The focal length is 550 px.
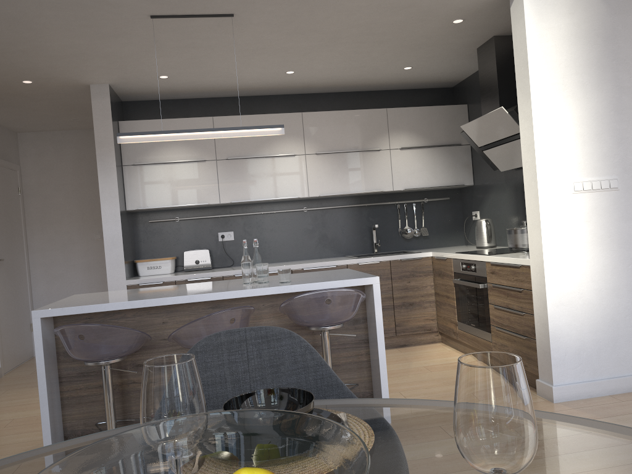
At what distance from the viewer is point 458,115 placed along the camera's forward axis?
536 cm

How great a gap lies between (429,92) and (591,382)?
3.38 meters

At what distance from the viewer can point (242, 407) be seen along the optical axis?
1008 mm

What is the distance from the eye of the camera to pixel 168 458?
0.55 m

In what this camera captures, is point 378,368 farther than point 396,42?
No

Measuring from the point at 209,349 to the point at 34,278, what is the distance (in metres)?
5.54

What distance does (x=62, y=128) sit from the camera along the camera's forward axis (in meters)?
6.08

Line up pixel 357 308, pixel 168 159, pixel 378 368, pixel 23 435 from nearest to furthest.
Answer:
pixel 357 308 < pixel 378 368 < pixel 23 435 < pixel 168 159

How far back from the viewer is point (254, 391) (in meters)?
1.03

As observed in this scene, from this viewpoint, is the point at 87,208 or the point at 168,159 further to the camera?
the point at 87,208

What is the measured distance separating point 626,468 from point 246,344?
930mm

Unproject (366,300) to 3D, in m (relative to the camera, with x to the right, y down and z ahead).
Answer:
(0.30, 0.38, 3.25)

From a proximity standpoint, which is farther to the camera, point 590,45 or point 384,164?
point 384,164

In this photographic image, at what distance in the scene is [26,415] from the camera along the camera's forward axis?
389cm

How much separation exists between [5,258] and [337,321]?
4203mm

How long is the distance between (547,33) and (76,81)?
3.53m

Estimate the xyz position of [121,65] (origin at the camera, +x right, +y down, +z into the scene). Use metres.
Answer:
(-1.46, -1.30, 4.13)

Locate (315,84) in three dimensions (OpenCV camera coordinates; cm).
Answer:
(-1, -143, 514)

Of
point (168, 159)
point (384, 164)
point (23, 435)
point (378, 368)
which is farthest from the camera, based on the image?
point (384, 164)

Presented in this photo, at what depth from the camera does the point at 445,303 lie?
15.7 ft

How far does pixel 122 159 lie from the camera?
4859 mm

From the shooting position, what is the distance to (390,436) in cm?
95

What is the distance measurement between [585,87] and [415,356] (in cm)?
247
